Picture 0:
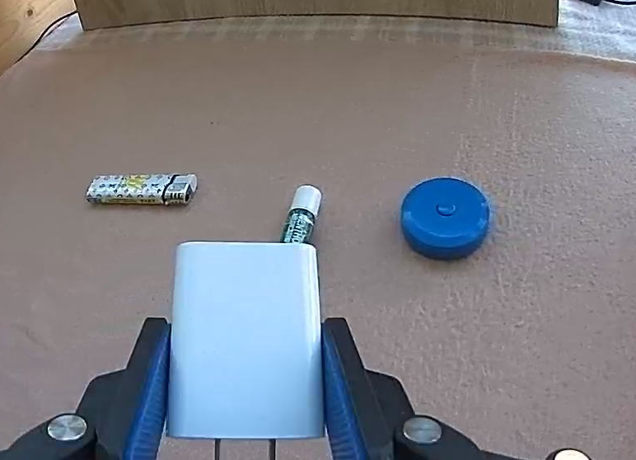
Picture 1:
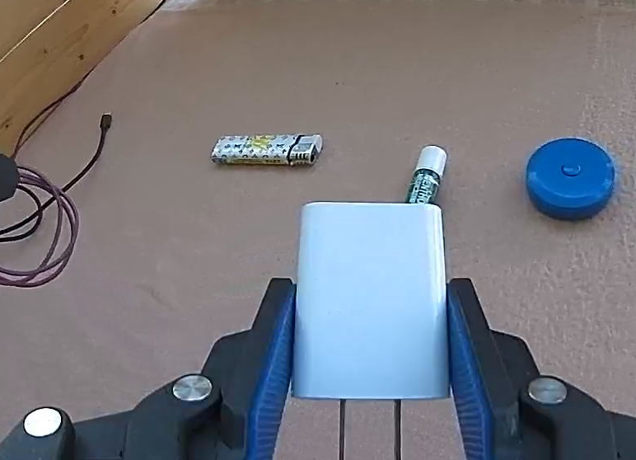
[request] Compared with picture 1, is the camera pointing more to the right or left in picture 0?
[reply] Right.
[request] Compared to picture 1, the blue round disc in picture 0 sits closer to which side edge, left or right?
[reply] Left.
